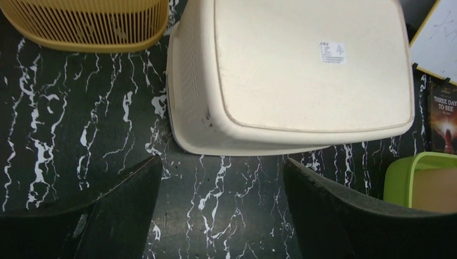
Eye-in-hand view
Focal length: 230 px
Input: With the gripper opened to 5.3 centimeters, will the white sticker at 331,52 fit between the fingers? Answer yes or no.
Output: Yes
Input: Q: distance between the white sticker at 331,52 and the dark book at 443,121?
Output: Around 635 millimeters
